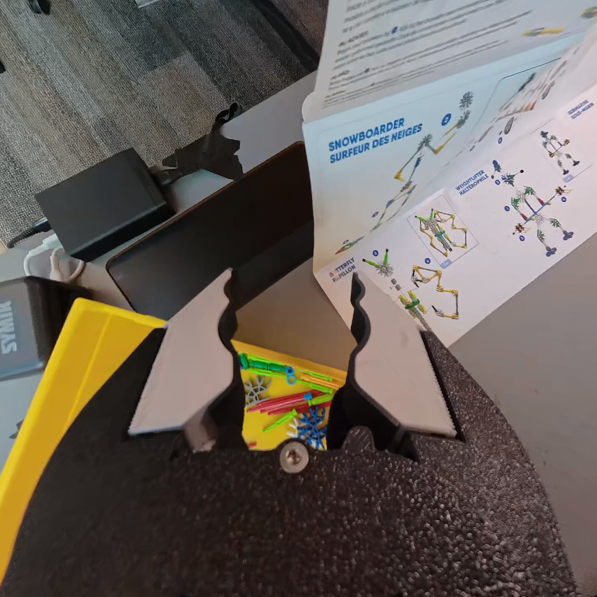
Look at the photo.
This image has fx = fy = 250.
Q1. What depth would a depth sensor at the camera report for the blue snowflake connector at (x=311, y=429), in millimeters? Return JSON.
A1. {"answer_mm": 235}

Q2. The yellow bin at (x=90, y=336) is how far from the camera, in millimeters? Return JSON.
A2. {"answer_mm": 164}

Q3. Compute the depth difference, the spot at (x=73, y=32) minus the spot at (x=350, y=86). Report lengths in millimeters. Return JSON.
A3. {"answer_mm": 920}

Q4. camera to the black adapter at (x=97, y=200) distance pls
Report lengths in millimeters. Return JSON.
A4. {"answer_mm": 237}

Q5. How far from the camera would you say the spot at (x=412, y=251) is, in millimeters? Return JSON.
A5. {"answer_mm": 279}

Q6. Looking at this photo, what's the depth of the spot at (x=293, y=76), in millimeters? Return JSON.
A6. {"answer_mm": 1081}

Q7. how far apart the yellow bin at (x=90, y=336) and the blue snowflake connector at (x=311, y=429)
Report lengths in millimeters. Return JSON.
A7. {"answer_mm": 192}

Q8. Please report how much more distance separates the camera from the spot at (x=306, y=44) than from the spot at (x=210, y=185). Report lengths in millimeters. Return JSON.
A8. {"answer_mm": 833}

